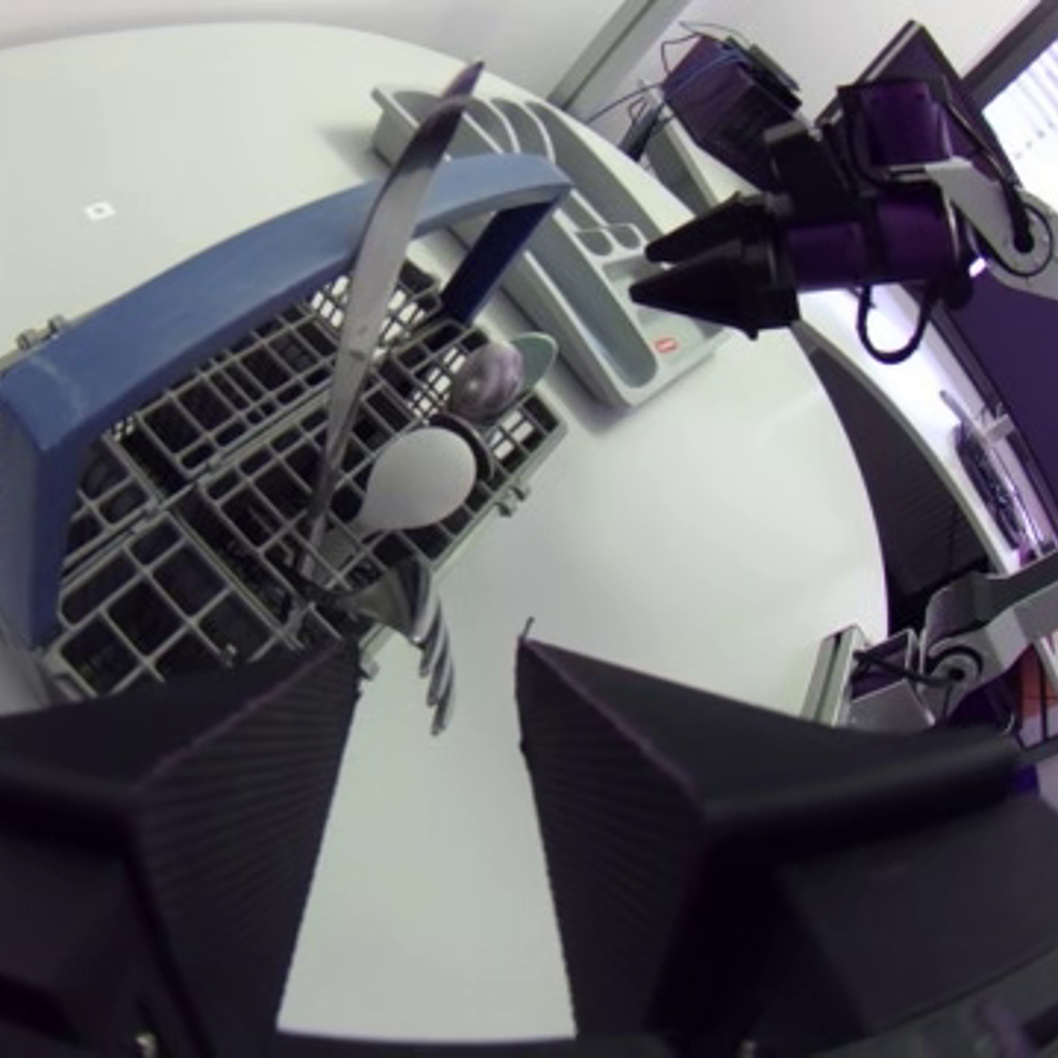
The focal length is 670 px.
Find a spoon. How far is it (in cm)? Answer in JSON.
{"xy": [415, 468], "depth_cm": 19.7}
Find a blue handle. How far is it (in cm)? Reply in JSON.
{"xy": [171, 348], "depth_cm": 10.1}
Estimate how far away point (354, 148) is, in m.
0.55
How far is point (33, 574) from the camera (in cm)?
11.5
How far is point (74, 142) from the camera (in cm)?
38.9
